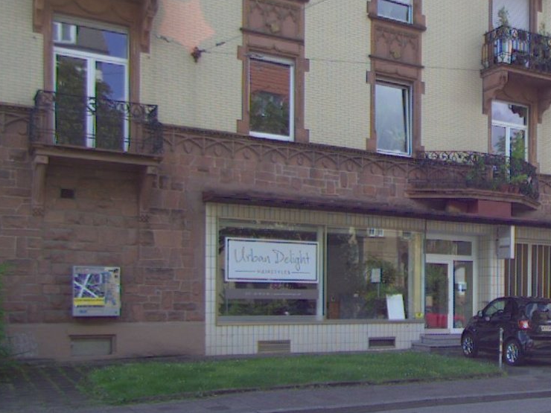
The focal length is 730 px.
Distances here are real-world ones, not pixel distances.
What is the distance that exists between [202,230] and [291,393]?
7143mm

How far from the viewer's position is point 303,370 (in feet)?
40.9

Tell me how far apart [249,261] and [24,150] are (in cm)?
515

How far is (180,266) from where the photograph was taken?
57.4ft

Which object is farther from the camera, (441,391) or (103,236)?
(103,236)

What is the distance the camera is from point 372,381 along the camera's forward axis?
12300 millimetres

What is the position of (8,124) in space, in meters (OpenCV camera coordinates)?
(-5.20, -1.51, 16.56)

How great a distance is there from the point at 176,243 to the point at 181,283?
0.87m

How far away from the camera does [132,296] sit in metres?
17.1

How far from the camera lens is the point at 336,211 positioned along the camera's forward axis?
19.0 meters

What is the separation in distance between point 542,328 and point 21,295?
36.4 feet

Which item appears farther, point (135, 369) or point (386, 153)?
point (386, 153)

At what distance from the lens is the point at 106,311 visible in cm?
1685

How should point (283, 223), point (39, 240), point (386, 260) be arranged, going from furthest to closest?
point (386, 260), point (283, 223), point (39, 240)

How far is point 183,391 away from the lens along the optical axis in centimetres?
1133

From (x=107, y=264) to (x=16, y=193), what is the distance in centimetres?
216

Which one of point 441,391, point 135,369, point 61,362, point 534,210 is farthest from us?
point 534,210

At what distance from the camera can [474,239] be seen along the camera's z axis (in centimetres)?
2114

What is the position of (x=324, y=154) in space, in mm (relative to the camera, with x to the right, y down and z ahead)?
(1270, -1274, 19037)

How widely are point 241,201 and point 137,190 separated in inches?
95.0

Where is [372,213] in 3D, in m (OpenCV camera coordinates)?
(2.55, 0.15, 19.36)

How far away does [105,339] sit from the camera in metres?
16.9
